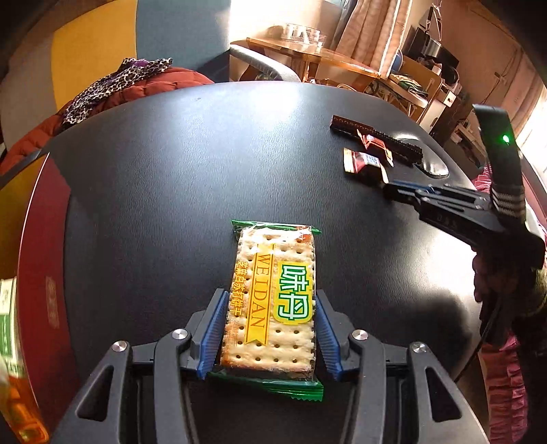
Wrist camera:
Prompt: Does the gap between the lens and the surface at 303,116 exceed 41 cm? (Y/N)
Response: N

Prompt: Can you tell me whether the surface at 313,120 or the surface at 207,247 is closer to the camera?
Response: surface at 207,247

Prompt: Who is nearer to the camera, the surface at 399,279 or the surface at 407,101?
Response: surface at 399,279

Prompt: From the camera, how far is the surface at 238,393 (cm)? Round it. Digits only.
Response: 10

